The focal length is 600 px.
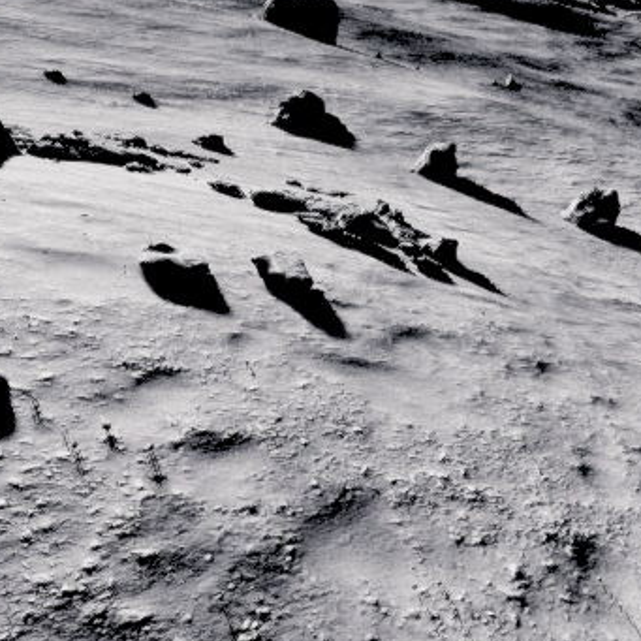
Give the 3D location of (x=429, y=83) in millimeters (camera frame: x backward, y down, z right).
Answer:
(-65607, -27686, 12745)

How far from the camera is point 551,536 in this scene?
17.9 ft

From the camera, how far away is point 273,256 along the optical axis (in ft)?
30.0

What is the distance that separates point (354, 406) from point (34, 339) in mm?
3079

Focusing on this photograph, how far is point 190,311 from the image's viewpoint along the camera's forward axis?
24.6 feet

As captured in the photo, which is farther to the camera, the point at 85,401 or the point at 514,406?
the point at 514,406

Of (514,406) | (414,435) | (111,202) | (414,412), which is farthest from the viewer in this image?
(111,202)

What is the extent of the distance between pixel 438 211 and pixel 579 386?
1593cm

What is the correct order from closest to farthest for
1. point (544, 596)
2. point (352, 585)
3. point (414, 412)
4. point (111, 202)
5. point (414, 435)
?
point (352, 585), point (544, 596), point (414, 435), point (414, 412), point (111, 202)

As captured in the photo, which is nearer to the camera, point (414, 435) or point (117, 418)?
point (117, 418)

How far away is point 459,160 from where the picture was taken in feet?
123

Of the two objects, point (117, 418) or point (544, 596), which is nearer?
point (544, 596)

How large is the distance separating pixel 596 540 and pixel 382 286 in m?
5.97

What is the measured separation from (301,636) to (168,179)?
534 inches

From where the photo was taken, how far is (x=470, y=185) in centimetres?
3201

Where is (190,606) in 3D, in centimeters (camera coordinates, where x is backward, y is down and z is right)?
(-396, 160, -71)

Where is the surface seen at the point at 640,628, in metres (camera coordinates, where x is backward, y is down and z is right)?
(-4.76, 2.30, 2.46)

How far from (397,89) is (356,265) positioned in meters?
51.5

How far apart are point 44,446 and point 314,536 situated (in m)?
2.03

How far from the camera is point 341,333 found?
26.6 ft

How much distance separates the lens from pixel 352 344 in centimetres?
788

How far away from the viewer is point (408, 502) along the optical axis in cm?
532

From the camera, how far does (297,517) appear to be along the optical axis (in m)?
4.81
